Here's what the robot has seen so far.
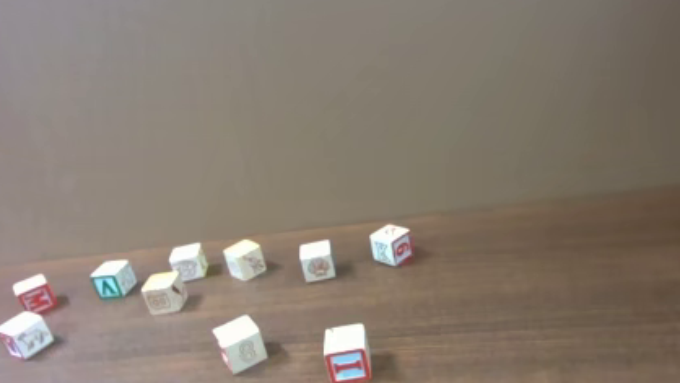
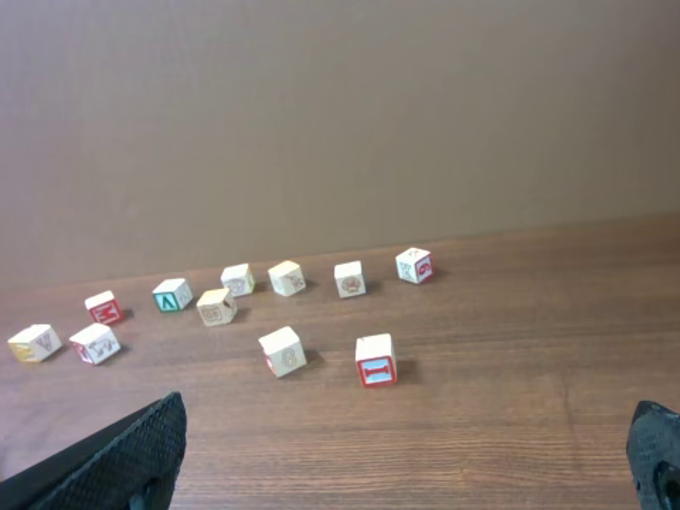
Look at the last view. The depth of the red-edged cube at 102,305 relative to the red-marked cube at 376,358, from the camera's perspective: farther.
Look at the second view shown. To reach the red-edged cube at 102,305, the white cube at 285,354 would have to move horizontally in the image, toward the left.
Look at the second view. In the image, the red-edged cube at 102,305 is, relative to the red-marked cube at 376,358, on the left.
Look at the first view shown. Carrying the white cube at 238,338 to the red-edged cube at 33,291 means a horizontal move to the left in the frame.
